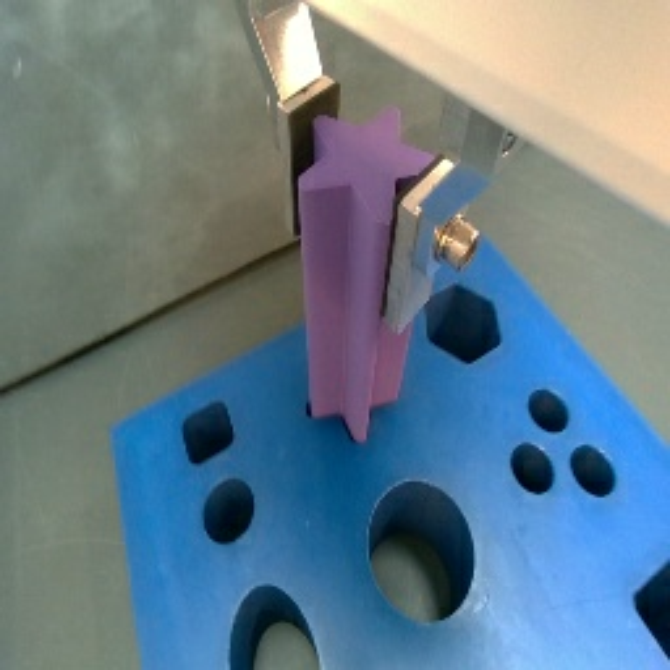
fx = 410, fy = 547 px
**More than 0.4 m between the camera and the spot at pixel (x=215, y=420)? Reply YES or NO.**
NO

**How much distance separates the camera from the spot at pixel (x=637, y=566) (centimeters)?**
15.6 cm

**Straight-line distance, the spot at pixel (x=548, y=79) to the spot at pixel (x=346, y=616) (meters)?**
0.144 m

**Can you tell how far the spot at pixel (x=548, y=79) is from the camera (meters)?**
0.062 m

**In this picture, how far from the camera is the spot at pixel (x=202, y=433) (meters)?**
0.209 m

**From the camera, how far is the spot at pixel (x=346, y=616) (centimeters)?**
15.3 cm

